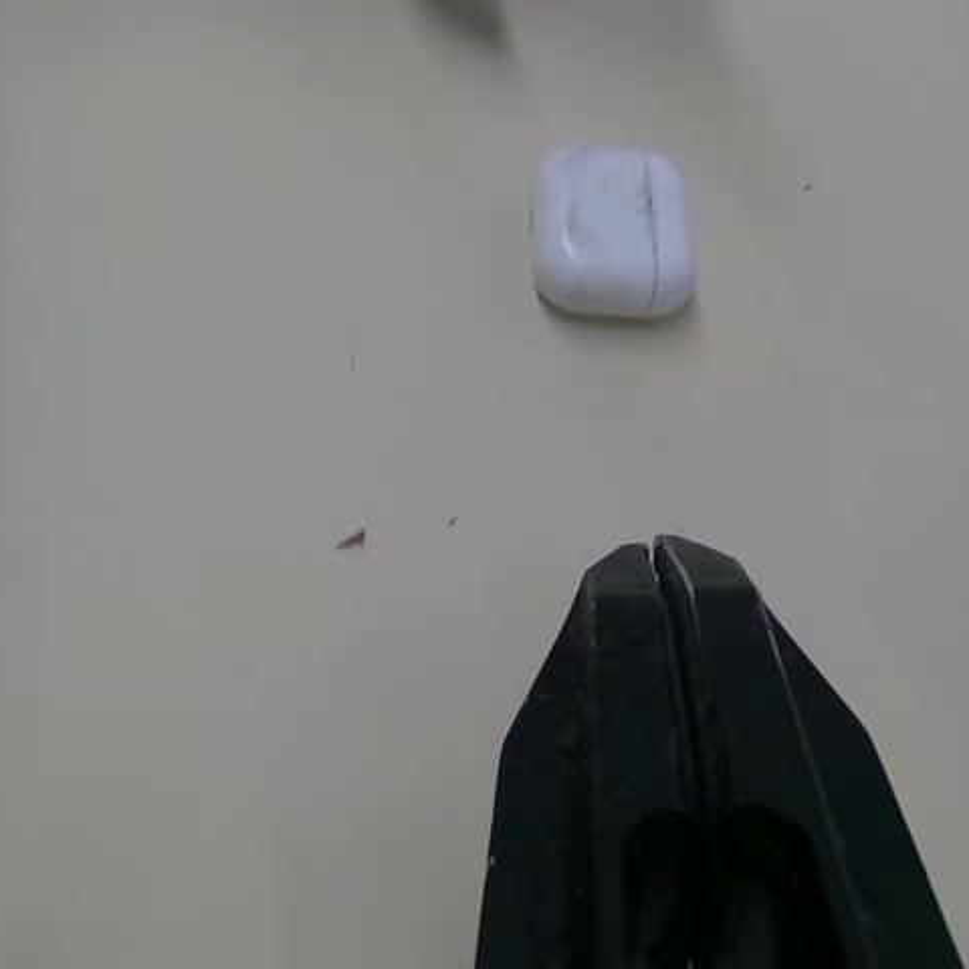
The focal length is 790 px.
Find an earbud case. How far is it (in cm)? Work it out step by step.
Position in the image: (616, 227)
Endpoints: (531, 233), (693, 233)
Size in pixels = 693 − 531 = 162 px
True size ≈ 4.5 cm
Depth = focal length × true size ÷ size in pixels = 790 × 4.5 ÷ 162 = 21.9 cm
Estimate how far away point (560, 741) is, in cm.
6.4
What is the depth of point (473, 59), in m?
0.251
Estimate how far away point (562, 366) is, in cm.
20.9
